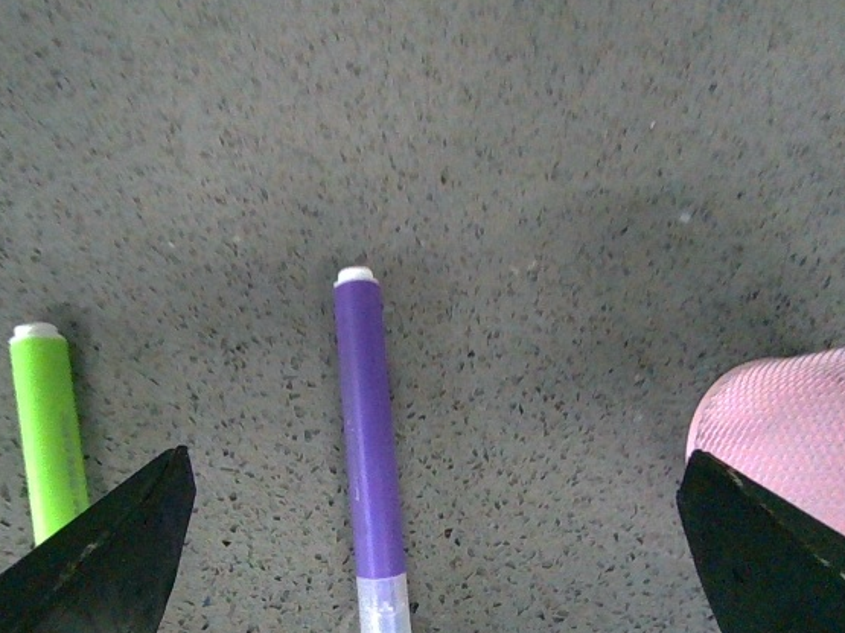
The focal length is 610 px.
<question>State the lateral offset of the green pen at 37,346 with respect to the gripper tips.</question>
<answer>Around 10.8 centimetres to the left.</answer>
